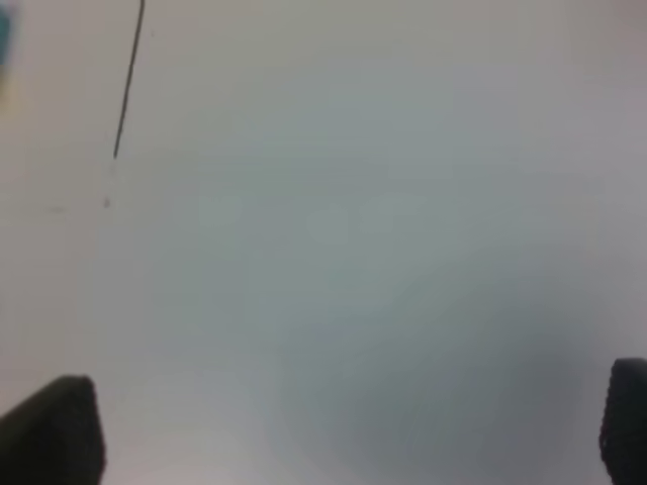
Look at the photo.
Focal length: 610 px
The spot at (397,142) from the spot at (113,461), distance in centimeters? Digits only.
=> 24.1
Find the real distance, not the image one, between the spot at (407,435) and the spot at (163,53). Measure in centimeters. Digits only.
=> 27.9
Less than 80 centimetres from the camera: is that where the spot at (300,96) is? Write 1 for yes and 0 for no.
=> 1
distance from camera to the spot at (397,142) in centimeters? Digits only.
=> 37.8
From the camera's point of view, is the spot at (113,461) or the spot at (163,53) farther away?
=> spot at (163,53)
